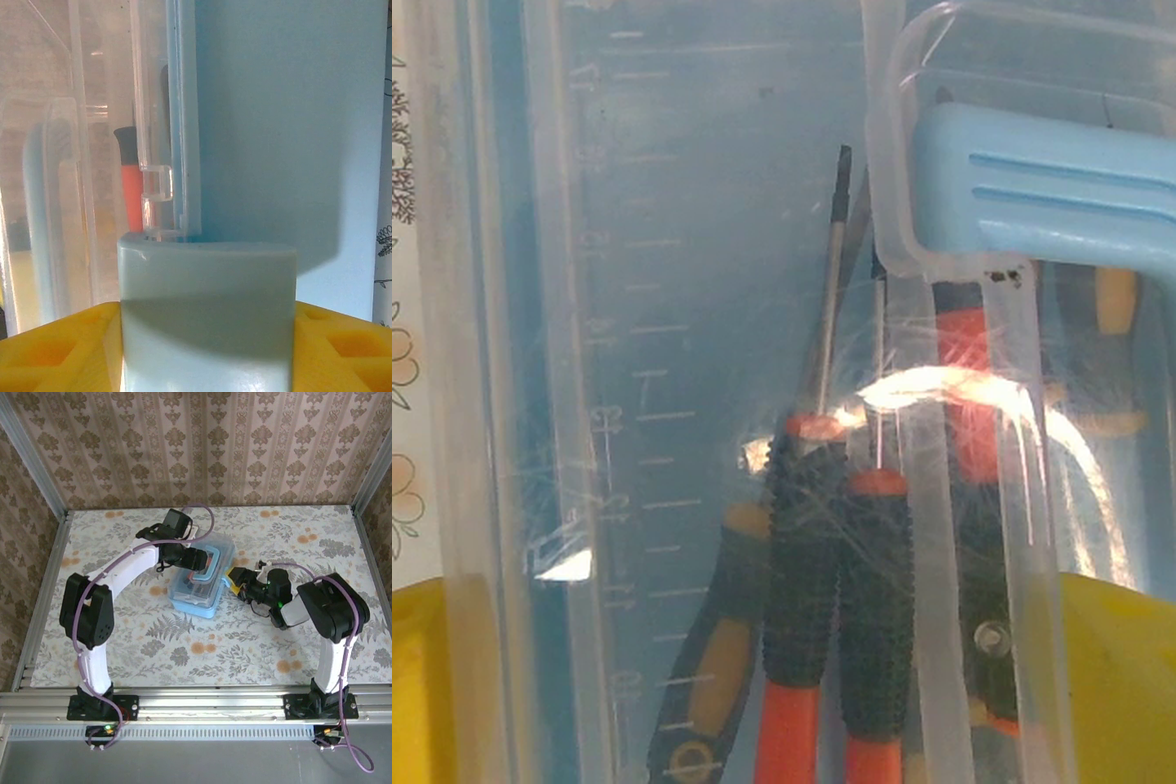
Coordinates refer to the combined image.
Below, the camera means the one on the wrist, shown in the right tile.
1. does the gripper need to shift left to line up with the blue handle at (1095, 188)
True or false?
False
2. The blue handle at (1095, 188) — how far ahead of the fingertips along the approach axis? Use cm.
About 3.0 cm
